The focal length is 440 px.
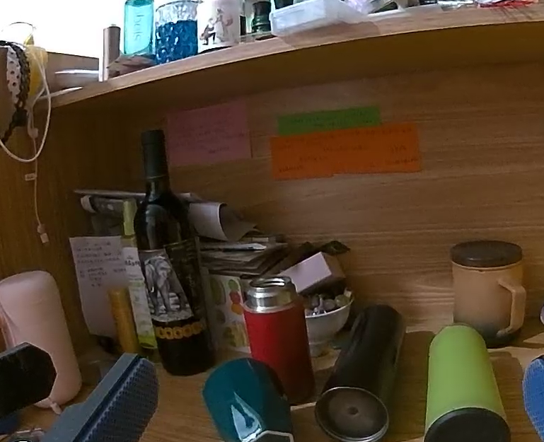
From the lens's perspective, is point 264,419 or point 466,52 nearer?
point 264,419

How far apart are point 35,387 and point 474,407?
27.3 cm

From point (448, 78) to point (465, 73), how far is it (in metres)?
0.024

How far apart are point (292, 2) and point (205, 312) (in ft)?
1.270

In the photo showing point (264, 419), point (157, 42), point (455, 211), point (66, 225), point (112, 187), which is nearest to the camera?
point (264, 419)

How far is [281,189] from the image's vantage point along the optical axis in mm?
633

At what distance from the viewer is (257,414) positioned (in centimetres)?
32.1

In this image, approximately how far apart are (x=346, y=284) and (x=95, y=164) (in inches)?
16.81

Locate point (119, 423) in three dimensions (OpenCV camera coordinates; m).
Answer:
(-0.037, 0.046, 0.090)

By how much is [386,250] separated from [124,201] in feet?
1.192

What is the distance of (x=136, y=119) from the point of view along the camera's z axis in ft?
2.344

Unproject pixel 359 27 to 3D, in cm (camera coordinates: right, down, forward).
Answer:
(6.9, -16.4, 33.8)

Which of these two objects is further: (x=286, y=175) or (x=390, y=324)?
(x=286, y=175)

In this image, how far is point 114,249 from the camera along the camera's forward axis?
57.1 centimetres

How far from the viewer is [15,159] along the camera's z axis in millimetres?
499

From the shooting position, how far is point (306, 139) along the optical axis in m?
0.604

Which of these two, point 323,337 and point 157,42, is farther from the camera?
point 323,337

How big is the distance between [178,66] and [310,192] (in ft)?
0.910

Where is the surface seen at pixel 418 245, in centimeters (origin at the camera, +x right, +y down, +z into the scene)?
(19.7, 3.3, 56.6)

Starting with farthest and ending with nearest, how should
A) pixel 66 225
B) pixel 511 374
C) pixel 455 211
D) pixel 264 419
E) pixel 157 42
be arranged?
pixel 66 225 > pixel 455 211 > pixel 157 42 > pixel 511 374 > pixel 264 419

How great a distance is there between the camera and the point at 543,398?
8.5 centimetres

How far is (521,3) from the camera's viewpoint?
0.918ft

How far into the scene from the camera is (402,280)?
58.3cm
